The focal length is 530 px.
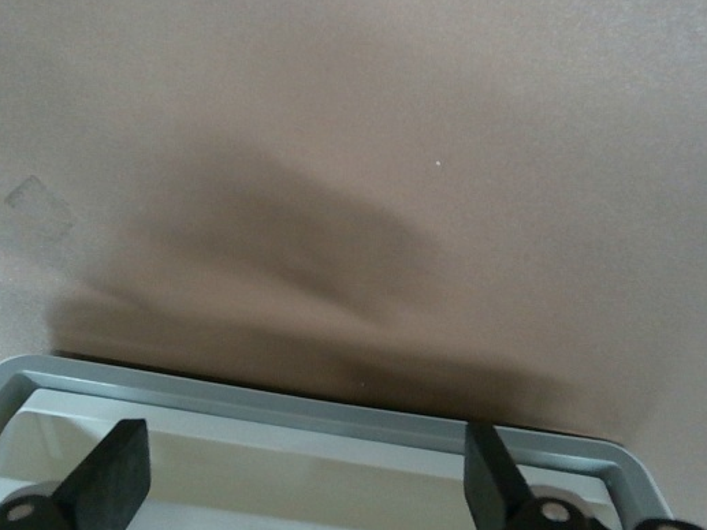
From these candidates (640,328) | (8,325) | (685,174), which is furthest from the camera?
(8,325)

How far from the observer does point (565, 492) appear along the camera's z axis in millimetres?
220

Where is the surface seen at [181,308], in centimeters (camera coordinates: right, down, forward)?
(-7.2, 1.8, 22.1)

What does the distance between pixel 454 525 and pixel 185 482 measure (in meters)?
0.113

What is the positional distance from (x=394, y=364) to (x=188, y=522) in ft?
0.328

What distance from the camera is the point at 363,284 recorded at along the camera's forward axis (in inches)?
8.09

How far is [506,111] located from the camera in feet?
0.543

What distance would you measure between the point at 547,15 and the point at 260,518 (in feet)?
0.571

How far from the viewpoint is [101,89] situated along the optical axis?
174 mm

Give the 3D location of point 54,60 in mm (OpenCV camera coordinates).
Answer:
(-99, -68, 170)

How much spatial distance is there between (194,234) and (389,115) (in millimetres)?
87

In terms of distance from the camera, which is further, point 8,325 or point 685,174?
point 8,325

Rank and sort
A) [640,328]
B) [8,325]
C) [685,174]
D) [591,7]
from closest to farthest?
[591,7] → [685,174] → [640,328] → [8,325]

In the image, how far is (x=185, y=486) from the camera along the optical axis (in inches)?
8.73

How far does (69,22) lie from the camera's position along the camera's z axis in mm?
163

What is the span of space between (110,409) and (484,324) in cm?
15.9

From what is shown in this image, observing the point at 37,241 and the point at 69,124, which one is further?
the point at 37,241

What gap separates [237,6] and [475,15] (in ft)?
0.232

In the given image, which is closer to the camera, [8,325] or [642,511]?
[642,511]

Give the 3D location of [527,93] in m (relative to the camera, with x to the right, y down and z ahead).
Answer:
(0.053, -0.053, 0.162)

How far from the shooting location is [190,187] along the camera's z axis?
0.624 feet

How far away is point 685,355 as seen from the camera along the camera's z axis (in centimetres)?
20.9

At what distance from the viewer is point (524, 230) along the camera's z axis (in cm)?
18.7
